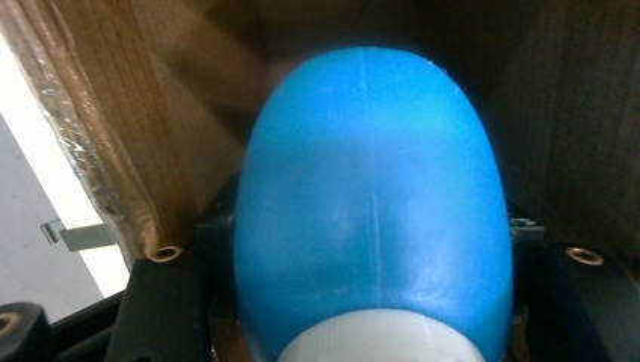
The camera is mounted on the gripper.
<question>Give the pixel coordinates of the blue bottle. Return JSON.</question>
<answer>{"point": [370, 204]}</answer>
<question>When you look at this photo, can you tell me which of the two, the surface at (33, 112) or the surface at (2, 168), is positioned farther away from the camera that took it? Return JSON.</question>
<answer>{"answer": "surface at (2, 168)"}</answer>
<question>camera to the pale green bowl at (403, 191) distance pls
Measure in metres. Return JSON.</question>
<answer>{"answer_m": null}</answer>
